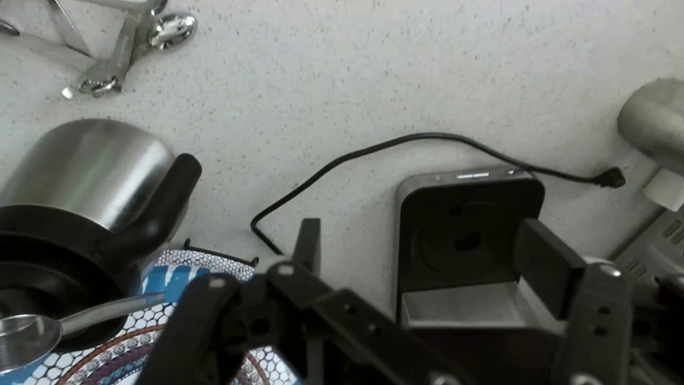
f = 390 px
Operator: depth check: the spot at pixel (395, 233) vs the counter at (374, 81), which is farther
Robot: spot at pixel (395, 233)
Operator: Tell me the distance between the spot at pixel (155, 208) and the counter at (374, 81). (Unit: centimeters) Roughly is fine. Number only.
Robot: 24
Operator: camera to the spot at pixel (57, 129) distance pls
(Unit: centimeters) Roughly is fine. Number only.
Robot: 39
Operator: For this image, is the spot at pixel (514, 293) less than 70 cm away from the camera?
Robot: Yes.
